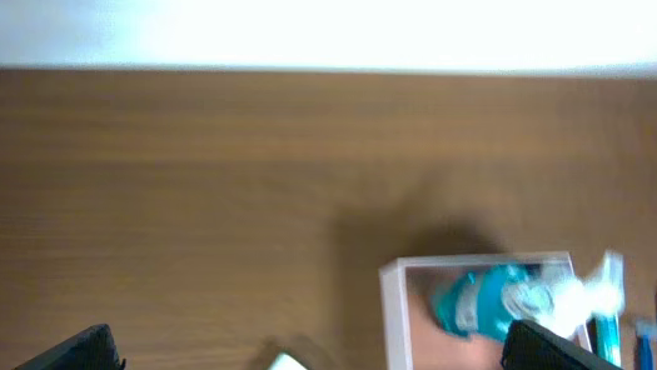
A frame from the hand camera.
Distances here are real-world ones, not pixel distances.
<question>Straight-line distance, the spot at pixel 417,170 to the spot at pixel 471,136? A rough figure will do.</question>
<answer>approximately 0.10 m</answer>
<question>Along the viewing direction, how far away is the spot at pixel 142,11? A rough figure will do.</question>
<answer>approximately 0.50 m</answer>
<question>Assess if the spot at pixel 471,136 is at a larger distance from the camera than the spot at pixel 254,363. Answer yes or no.</question>
<answer>yes</answer>
